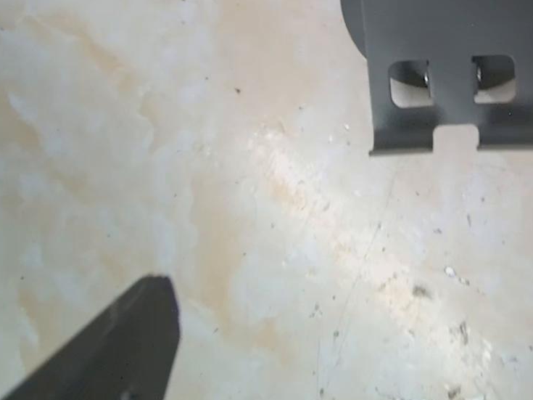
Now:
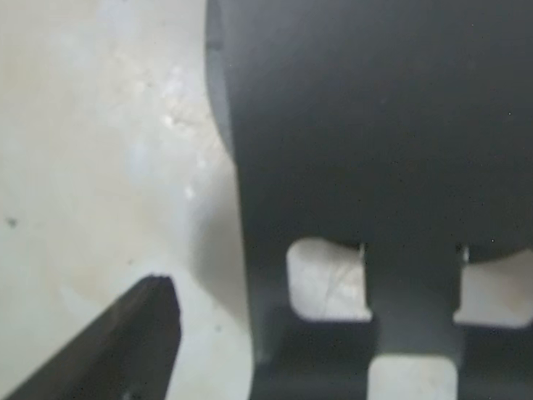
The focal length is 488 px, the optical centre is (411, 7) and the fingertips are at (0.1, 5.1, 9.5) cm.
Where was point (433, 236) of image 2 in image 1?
[459, 50]
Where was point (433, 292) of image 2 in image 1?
[463, 85]
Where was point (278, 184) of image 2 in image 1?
[382, 31]
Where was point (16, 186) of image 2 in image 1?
[240, 70]
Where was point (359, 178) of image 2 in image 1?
[422, 26]
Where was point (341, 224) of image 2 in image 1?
[414, 50]
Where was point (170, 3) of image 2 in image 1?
out of view
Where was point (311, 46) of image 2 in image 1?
out of view
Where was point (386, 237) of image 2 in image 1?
[436, 55]
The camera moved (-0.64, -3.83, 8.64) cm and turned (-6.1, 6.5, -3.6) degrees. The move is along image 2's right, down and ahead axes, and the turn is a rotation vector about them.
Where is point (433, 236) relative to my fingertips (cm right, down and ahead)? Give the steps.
Match in image 1: (459, 50)
Lens distortion: small
With the camera's turn undone = (459, 50) rotated by (6.1, -6.5, 3.6) degrees = (402, -1)
Disparity in y = -1 - 236 = -237 px
Pixels from centre = -1 - 7 = -8 px
Depth = (focal length * move down - pixels from centre * move ahead) / disparity = (488 * (-3.83) - (-8) * 8.64) / (-237) = (-1869.04 - (-69.12)) / (-237) = -1799.92 / (-237) = 7.6 cm
Right of the camera ~ 0.4 cm
Down from the camera ~ 3.3 cm
From the fingertips = (right, down, depth) - fingertips = (0.4, 3.3, 7.6) - (0.1, 5.1, 9.5) = (0.3, -1.8, -1.9) cm
Is that point where the fingertips would close? no
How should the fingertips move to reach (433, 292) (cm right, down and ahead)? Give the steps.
Match in image 1: (463, 85)
Lens distortion: small
With the camera's turn undone = (463, 85) rotated by (6.1, -6.5, 3.6) degrees = (404, 33)
Disparity in y = 33 - 292 = -259 px
Pixels from centre = 33 - 7 = 26 px
Depth = (focal length * move down - pixels from centre * move ahead) / disparity = (488 * (-3.83) - 26 * 8.64) / (-259) = (-1869.04 - 224.64) / (-259) = -2093.68 / (-259) = 8.1 cm
Right of the camera ~ 0.4 cm
Down from the camera ~ 4.4 cm
From the fingertips = (right, down, depth) - fingertips = (0.4, 4.4, 8.1) - (0.1, 5.1, 9.5) = (0.3, -0.7, -1.4) cm
Is that point where the fingertips would close? maybe
